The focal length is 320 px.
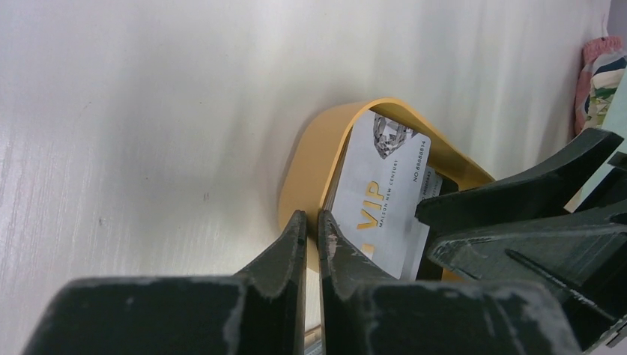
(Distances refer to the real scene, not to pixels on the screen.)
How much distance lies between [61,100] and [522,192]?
9.26 inches

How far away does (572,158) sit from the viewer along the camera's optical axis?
186 mm

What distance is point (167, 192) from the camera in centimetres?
14.6

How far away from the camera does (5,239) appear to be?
11.5cm

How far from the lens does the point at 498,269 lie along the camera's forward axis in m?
0.156

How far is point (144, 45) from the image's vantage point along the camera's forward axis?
5.31 inches

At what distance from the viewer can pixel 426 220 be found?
207 mm

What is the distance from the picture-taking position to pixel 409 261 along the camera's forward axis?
0.644ft

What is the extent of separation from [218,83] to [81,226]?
84mm

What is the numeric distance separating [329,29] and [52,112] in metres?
0.143

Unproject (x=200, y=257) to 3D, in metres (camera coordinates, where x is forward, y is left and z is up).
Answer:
(0.157, 0.055, -0.039)

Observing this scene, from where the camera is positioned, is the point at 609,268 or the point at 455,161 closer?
the point at 609,268

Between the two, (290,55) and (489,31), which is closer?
(290,55)

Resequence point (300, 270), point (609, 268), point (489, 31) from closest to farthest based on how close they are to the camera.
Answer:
point (300, 270) < point (609, 268) < point (489, 31)

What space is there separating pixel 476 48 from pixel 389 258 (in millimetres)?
220

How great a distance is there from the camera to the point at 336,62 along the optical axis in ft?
0.643

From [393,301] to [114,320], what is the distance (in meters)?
0.027

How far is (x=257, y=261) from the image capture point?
8.8 cm

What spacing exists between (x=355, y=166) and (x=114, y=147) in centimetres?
10.8

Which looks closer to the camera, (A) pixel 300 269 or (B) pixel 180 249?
(A) pixel 300 269

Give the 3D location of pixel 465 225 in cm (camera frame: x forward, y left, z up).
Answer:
(20.4, -9.7, -3.0)

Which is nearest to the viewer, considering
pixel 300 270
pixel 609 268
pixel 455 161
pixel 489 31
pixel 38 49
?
pixel 300 270

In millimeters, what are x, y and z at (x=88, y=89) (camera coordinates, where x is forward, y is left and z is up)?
(125, 87, 34)
